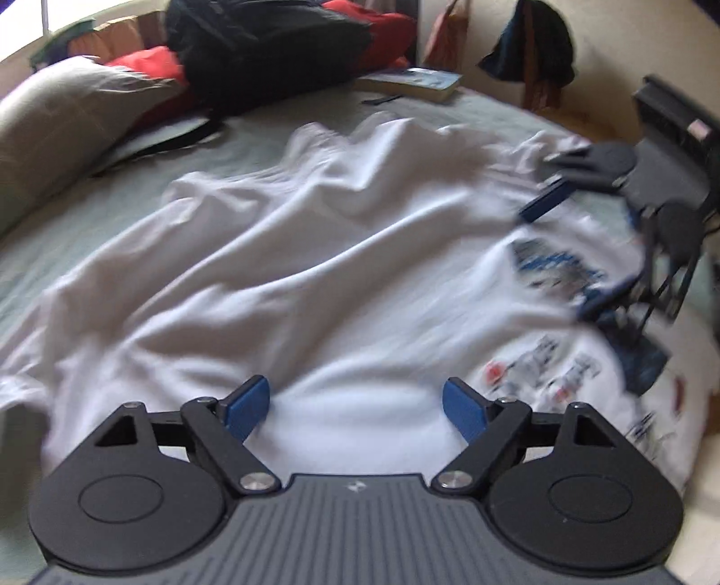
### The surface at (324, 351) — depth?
6.5 in.

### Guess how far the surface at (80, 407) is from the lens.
5.1 in.

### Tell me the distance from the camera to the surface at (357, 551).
1.7 in.

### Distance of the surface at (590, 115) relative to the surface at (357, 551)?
69.8 in.

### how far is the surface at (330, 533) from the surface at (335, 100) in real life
23.4 in.

